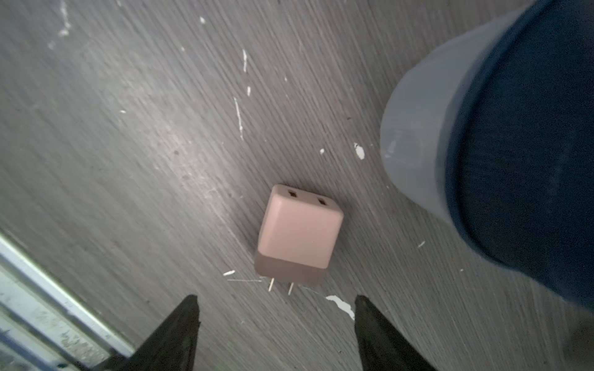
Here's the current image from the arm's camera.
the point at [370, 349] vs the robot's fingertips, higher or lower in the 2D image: lower
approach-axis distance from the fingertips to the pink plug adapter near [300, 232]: 2.5 cm
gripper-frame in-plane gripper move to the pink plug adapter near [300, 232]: 0.7 cm to the right, 1.9 cm up
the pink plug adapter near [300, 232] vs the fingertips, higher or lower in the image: higher
